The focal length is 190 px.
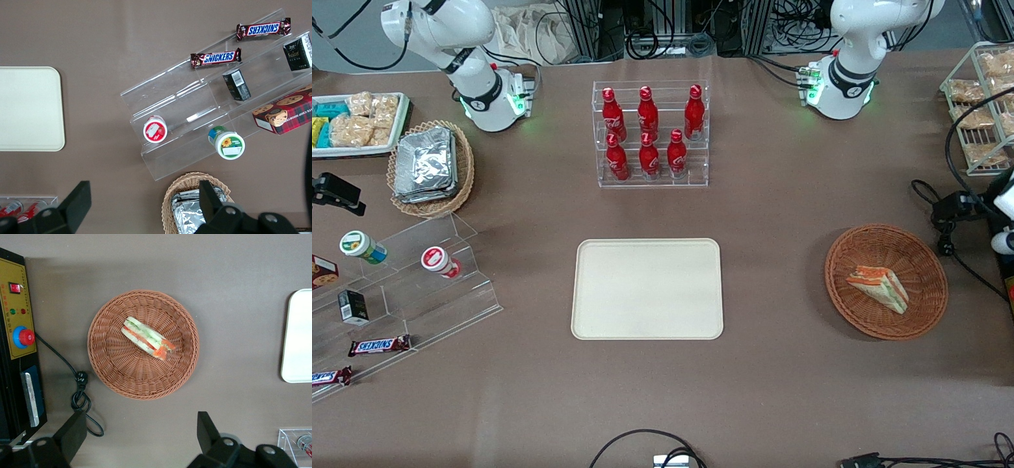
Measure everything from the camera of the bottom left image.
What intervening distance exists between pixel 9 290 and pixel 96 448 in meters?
0.527

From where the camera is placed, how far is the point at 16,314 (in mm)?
467

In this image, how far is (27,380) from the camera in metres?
0.477

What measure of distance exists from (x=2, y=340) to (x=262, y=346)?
2.184 feet

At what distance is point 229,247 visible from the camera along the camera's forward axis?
1.594ft

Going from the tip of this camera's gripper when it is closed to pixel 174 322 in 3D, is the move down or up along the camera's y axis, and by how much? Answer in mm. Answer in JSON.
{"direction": "up", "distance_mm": 136}

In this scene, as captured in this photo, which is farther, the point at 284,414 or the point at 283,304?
the point at 284,414

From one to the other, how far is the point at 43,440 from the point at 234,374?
1.793 ft

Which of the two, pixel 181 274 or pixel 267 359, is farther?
pixel 267 359

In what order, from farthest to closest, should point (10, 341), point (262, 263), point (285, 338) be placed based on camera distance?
1. point (285, 338)
2. point (262, 263)
3. point (10, 341)

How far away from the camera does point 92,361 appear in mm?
506

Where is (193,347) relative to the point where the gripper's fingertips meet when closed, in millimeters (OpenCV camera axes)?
(106, -67, 330)

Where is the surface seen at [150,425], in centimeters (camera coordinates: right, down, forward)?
(-2.1, 23.0, 61.0)

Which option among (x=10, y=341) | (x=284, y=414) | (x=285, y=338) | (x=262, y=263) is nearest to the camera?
(x=10, y=341)

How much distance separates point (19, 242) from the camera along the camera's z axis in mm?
494

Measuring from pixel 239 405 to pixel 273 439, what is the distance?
0.565 feet

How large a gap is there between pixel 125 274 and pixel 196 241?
8.00 inches

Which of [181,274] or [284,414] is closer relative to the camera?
[181,274]

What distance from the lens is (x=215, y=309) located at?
20.56 inches

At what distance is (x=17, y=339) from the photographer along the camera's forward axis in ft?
1.531

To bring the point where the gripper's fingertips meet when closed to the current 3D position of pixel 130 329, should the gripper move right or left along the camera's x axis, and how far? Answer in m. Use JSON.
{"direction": "left", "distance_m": 0.055}

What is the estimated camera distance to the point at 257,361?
55.4cm

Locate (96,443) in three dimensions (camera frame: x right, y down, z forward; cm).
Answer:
(-20.4, 30.1, 63.0)

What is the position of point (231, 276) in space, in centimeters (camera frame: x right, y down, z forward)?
(19.9, -20.4, 50.2)

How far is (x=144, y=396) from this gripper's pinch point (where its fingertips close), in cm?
36.8

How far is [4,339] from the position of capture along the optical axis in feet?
1.417

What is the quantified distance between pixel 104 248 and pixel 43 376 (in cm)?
41.2
